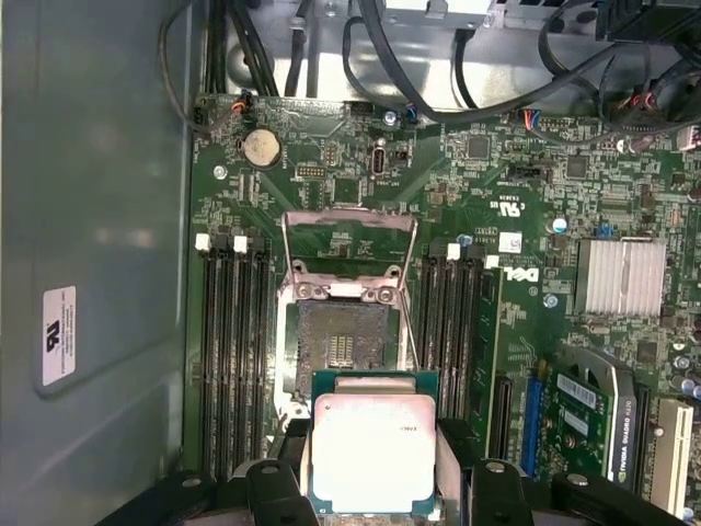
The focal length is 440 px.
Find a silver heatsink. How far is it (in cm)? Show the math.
Pixel: (619, 273)
Edge pixels: (577, 275), (662, 279)
Span in the image = sqrt((662 - 577)**2 + (279 - 275)**2) = 85 px
Physical span ~ 4.6 cm
Distance from the camera = focal length * physical span / span in the image = 440 * 4.6 / 85 = 23.8 cm
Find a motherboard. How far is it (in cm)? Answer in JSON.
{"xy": [366, 238], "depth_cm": 25.1}
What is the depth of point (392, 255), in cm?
25.2
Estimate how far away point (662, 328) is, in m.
0.256
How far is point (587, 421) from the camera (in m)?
0.200
